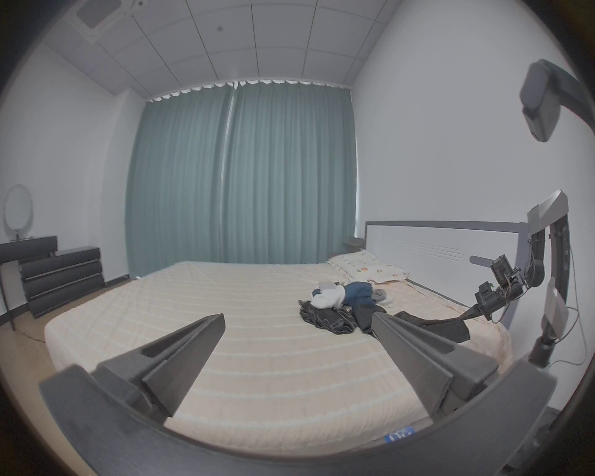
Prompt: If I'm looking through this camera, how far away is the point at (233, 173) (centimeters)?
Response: About 180.7 centimeters

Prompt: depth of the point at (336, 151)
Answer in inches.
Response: About 74.9 inches

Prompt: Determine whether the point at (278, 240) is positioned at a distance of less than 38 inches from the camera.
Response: No

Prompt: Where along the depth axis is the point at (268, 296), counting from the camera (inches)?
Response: About 34.7 inches

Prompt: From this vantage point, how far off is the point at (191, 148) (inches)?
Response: About 67.3 inches

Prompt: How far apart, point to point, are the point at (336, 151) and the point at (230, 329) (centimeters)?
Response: About 215.4 centimeters

